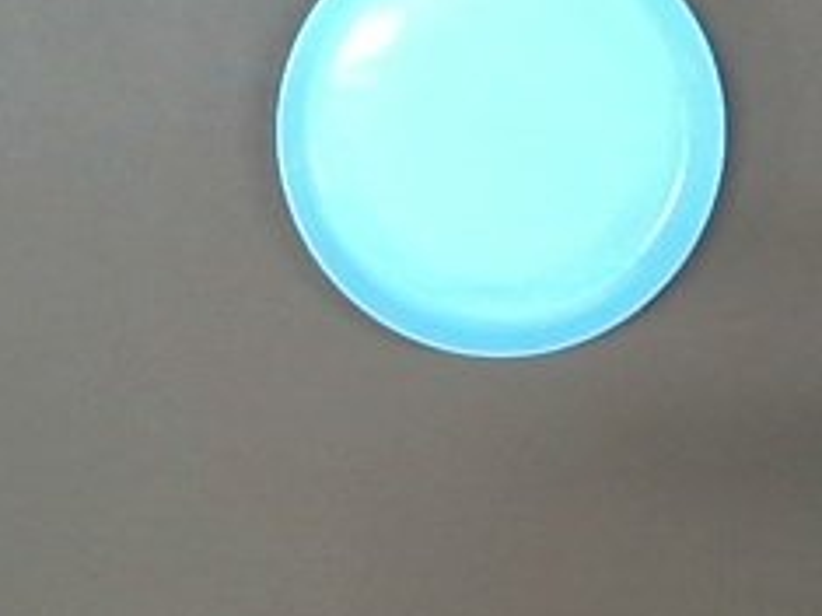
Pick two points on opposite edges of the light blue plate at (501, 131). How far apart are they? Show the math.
True span ≈ 18.8 cm
Opposite edges: (278, 133), (725, 133)
Span in pixels = 725 - 278 = 447 px
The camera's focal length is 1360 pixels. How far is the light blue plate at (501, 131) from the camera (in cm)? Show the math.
Distance = focal length · true span / span in pixels = 1360 · 18.8 / 447 = 57.2 cm
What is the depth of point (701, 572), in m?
0.610
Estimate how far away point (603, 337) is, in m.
0.596
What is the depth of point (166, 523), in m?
0.608
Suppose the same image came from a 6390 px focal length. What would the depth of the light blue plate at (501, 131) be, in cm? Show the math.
Distance = focal length · true span / span in pixels = 6390 · 18.8 / 447 = 268.8 cm
